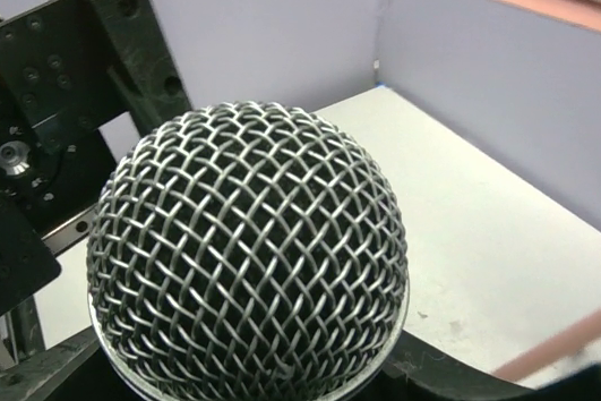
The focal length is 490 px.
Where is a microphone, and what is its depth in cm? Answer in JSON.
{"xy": [249, 261], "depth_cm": 6.5}
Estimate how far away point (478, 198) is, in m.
0.71
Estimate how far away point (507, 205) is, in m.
0.69
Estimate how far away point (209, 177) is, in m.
0.07
